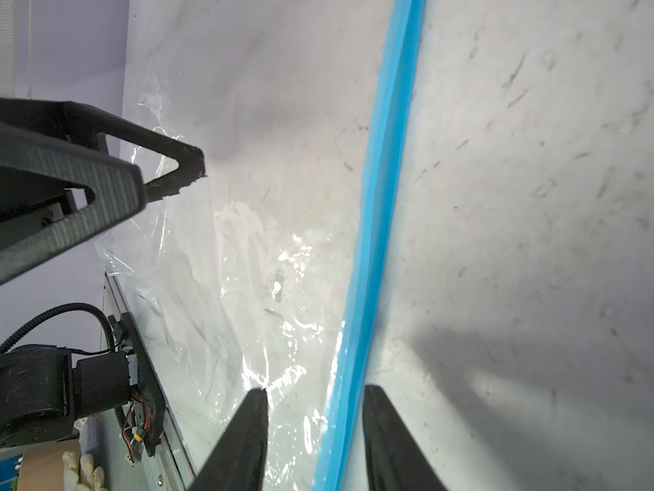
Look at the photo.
1. Estimate how far from the lens the point at (601, 398) is. Give it in m. Round it. Number only.
0.08
2. Where in the image do you see the zipper, and how far from the camera (in m)? Write "can't see it" for anything that's not in the picture.
(379, 193), 0.12 metres
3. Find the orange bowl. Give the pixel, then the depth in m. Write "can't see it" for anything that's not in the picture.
can't see it
